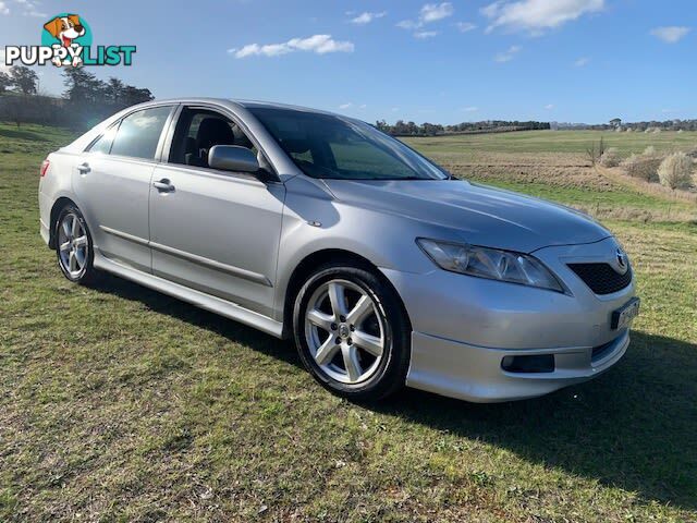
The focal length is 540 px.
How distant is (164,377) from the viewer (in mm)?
3135

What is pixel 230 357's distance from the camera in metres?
3.45

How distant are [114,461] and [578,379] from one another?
2205 mm

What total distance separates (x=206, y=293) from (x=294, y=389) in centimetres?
101

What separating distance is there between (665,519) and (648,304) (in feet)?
10.9

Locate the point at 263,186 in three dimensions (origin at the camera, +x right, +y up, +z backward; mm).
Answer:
(-517, 451, -3289)

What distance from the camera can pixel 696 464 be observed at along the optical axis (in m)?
2.53

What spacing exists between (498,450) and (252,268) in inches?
67.7

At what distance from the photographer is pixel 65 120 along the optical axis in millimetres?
49156

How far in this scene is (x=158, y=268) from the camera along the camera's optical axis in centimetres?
398

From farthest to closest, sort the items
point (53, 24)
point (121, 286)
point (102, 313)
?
point (53, 24)
point (121, 286)
point (102, 313)

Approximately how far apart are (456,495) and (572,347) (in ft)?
3.12

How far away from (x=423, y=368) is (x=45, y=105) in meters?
56.4

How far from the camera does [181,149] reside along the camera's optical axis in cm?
394

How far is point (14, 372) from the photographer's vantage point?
309 centimetres

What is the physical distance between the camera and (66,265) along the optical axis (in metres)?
4.91

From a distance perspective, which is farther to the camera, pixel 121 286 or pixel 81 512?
pixel 121 286

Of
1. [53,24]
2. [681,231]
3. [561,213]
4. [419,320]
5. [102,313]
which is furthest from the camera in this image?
[53,24]

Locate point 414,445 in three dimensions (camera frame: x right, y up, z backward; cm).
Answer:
(31, -87, -258)

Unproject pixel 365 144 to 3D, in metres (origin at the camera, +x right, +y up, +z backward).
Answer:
(0.13, 0.88, -4.10)

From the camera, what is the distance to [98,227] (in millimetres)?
4449

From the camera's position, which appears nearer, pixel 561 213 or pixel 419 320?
pixel 419 320

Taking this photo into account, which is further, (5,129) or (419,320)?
(5,129)
